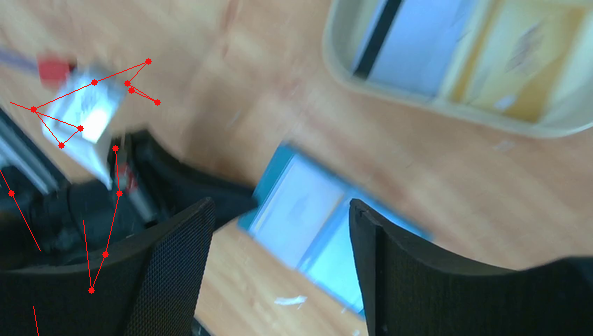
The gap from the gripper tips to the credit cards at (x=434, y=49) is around 0.178 m.
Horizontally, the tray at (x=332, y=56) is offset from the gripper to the right.
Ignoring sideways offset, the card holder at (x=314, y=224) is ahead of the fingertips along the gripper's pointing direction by 0.061 m.
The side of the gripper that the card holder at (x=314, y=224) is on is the right.
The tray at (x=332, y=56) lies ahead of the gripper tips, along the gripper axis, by 0.154 m.
